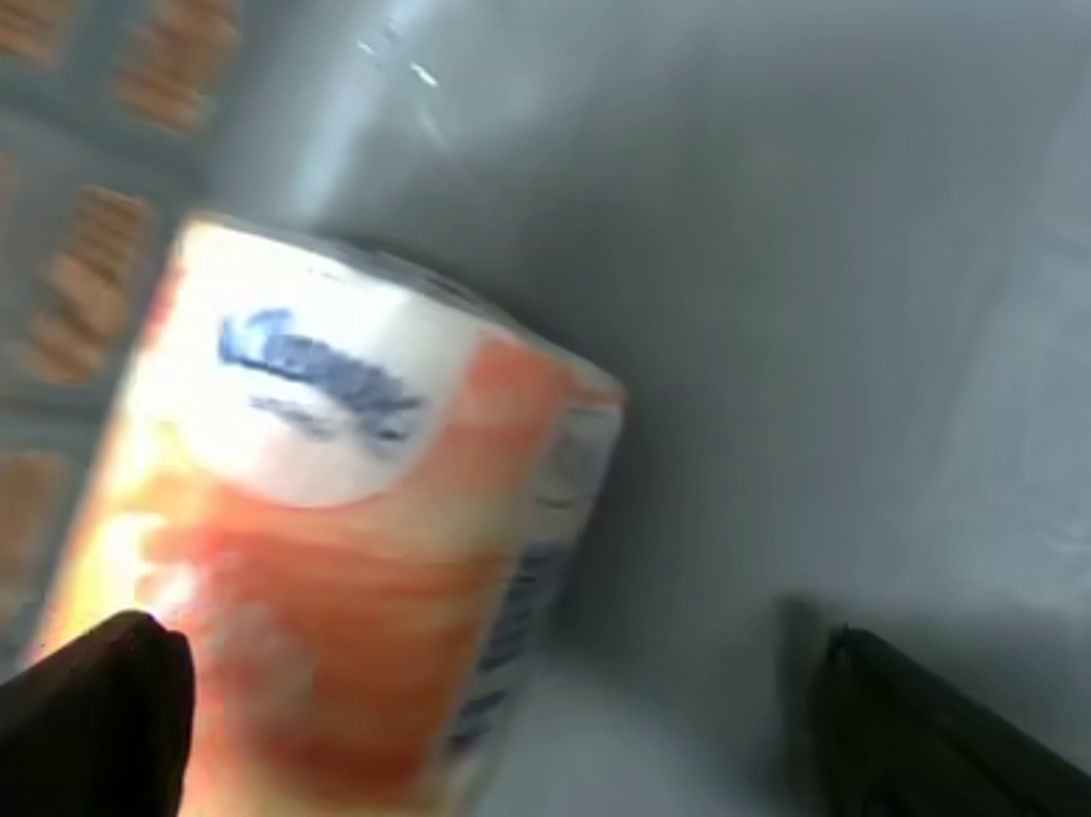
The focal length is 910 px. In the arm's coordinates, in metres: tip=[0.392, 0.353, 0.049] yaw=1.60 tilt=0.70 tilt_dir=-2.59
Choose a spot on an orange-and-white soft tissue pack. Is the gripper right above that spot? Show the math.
Orange-and-white soft tissue pack: at (339, 528)
Where the gripper would land: (558, 634)
Gap right in the image: about -0.013 m
Gap up in the image: about 0.014 m
Image right, in the arm's axes = (cos(yaw), sin(yaw)) = (cos(1.60), sin(1.60)) = (-0.029, 1.000)
Image up, in the arm's axes = (-sin(yaw), cos(yaw)) = (-1.000, -0.029)
Move = gap right * image right + gap up * image up = -0.013 * (-0.029, 1.000) + 0.014 * (-1.000, -0.029) = (-0.014, -0.013) m
Target = tip + move = (0.392, 0.353) + (-0.014, -0.013) = (0.378, 0.340) m
Distance to move = sqrt((-0.014)^2 + (-0.013)^2) = 0.019 m
Lined up (within 0.02 m)? 0.019 < 0.02, so yes
